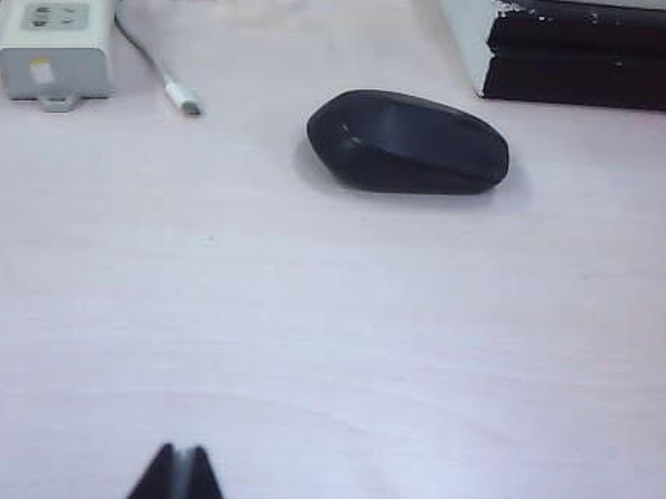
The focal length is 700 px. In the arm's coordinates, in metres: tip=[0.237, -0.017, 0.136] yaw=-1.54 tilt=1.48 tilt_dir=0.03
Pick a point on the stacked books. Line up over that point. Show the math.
Stacked books: pixel (586, 37)
Going straight down, the gripper lands: below the picture
Error right in the picture ≈ 0.197 m
Error up in the picture ≈ 0.320 m
Picture right, in the arm's axes = (cos(yaw), sin(yaw)) = (cos(-1.54), sin(-1.54)) = (0.031, -1.000)
Picture up, in the arm's axes = (-sin(yaw), cos(yaw)) = (1.000, 0.031)
Move = error right × picture right + error up × picture up = 0.197 × (0.031, -1.000) + 0.320 × (1.000, 0.031) = (0.326, -0.187) m
New position = tip + move = (0.237, -0.017) + (0.326, -0.187) = (0.563, -0.204) m
Length of the move = √(0.326² + (-0.187)²) = 0.376 m
Lined up before moving (within 0.02 m)? 0.376 ≥ 0.02, so no
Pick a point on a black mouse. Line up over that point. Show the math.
Black mouse: pixel (408, 141)
Going straight down, the gripper lands: below the picture
Error right in the picture ≈ 0.081 m
Error up in the picture ≈ 0.219 m
Picture right, in the arm's axes = (cos(yaw), sin(yaw)) = (cos(-1.54), sin(-1.54)) = (0.031, -1.000)
Picture up, in the arm's axes = (-sin(yaw), cos(yaw)) = (1.000, 0.031)
Move = error right × picture right + error up × picture up = 0.081 × (0.031, -1.000) + 0.219 × (1.000, 0.031) = (0.222, -0.074) m
New position = tip + move = (0.237, -0.017) + (0.222, -0.074) = (0.459, -0.091) m
Length of the move = √(0.222² + (-0.074)²) = 0.234 m
Lined up before moving (within 0.02 m)? 0.234 ≥ 0.02, so no
